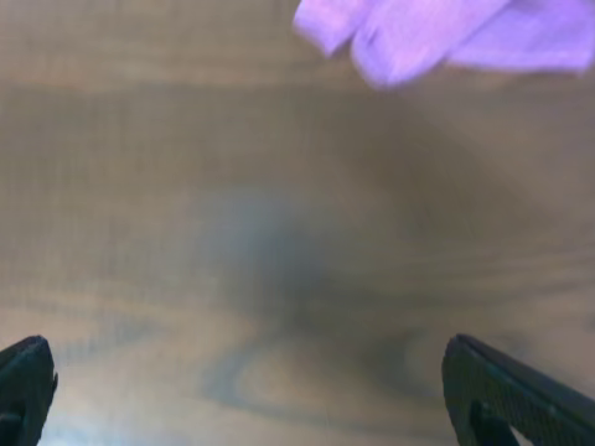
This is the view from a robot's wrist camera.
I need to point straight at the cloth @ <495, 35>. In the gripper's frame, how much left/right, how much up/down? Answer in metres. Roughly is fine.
right by 0.19 metres, up by 0.07 metres

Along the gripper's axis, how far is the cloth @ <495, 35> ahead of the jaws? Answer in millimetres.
271 millimetres

